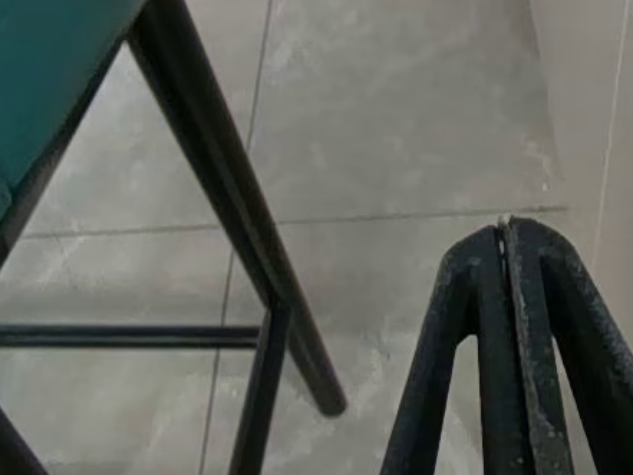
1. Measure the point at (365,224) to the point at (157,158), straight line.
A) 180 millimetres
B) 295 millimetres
B)
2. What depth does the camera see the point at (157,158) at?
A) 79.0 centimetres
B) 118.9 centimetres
B)
